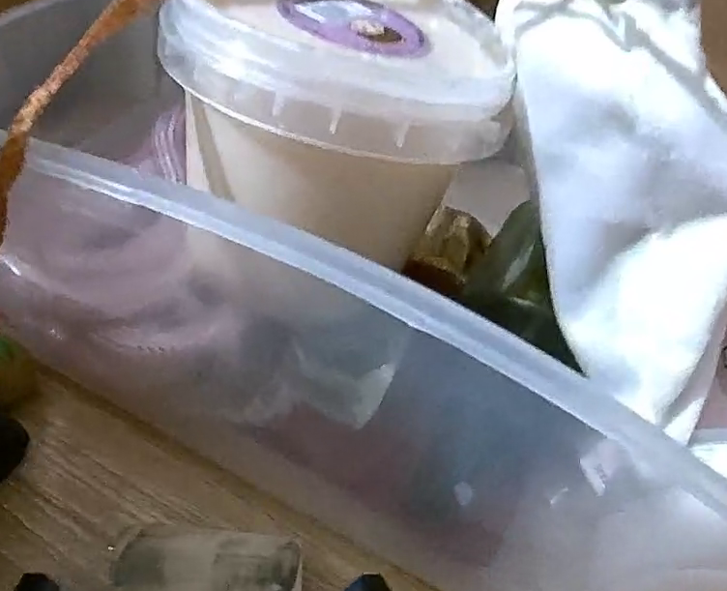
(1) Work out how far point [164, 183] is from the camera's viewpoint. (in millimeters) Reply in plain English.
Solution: Point [164, 183] is at a depth of 84 mm.
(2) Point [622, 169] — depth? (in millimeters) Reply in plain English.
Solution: From where the picture was taken, point [622, 169] is about 88 mm away.
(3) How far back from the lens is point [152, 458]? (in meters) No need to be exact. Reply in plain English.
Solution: Point [152, 458] lies at roughly 0.13 m from the camera.
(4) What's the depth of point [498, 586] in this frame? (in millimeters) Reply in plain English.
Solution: Seen from the camera, point [498, 586] lies at a depth of 114 mm.
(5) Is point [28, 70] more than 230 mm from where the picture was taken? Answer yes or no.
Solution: No
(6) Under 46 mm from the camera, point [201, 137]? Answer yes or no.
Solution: No
